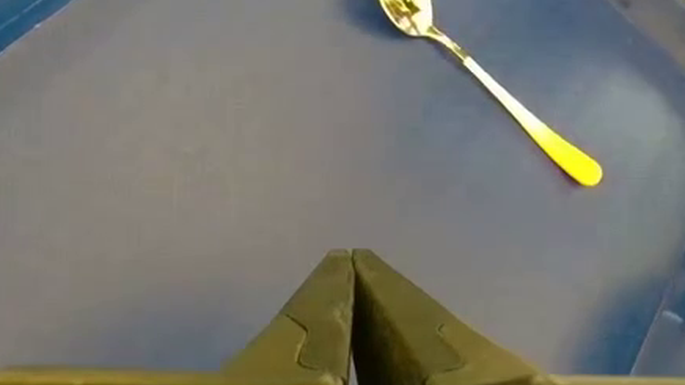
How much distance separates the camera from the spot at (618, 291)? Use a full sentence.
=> Measured from the camera, the spot at (618, 291) is 266mm away.
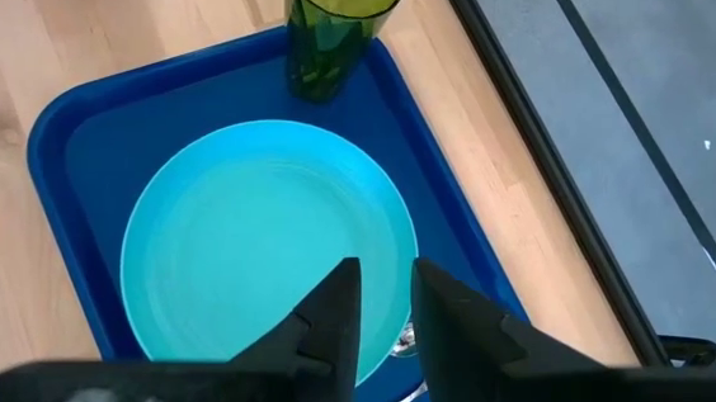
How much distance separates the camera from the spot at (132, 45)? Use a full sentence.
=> Measured from the camera, the spot at (132, 45) is 406mm away.
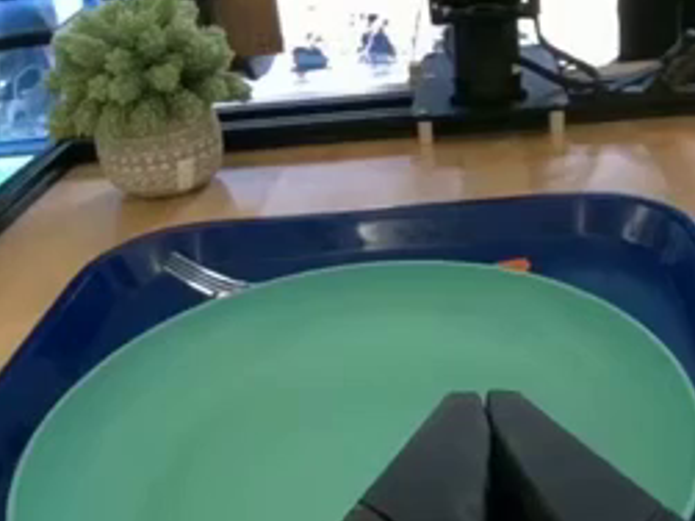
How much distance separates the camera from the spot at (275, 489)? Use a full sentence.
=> Measured from the camera, the spot at (275, 489) is 343mm away.
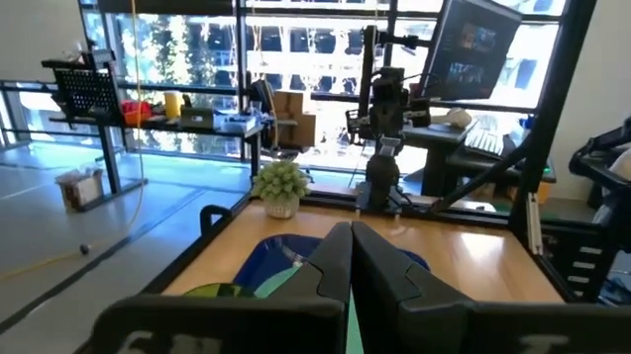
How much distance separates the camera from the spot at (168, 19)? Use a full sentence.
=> Measured from the camera, the spot at (168, 19) is 3224mm away.
